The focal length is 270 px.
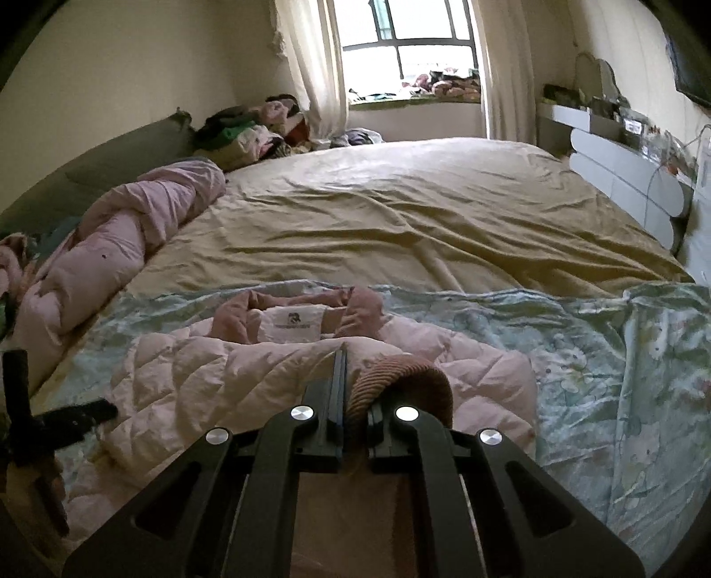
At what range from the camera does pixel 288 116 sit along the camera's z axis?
177.1cm

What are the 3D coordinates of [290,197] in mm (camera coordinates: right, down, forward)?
(-199, -300, 812)

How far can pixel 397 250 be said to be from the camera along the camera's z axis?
18.50 inches

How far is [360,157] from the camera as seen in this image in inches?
43.37

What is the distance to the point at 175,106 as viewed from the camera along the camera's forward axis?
56.27 inches

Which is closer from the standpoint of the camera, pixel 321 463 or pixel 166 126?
pixel 321 463

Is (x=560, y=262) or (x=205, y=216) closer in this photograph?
(x=560, y=262)

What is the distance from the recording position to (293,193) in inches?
33.00

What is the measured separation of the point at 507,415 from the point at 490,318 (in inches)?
6.35

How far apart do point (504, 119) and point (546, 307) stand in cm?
230.4

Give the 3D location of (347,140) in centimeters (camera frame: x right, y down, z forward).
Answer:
(-5.4, -122.7, 197.2)

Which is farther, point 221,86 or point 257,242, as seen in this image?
point 221,86

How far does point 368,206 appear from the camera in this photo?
63.1 centimetres

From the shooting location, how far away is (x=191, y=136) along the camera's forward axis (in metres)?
1.470

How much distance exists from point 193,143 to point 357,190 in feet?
5.234

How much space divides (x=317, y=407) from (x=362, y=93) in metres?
2.920

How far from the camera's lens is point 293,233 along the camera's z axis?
60.1 centimetres

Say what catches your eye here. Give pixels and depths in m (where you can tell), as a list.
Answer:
- tan sheet [400,214]: 0.563 m
- rolled pink duvet [111,249]
- pale green patterned blanket [600,356]
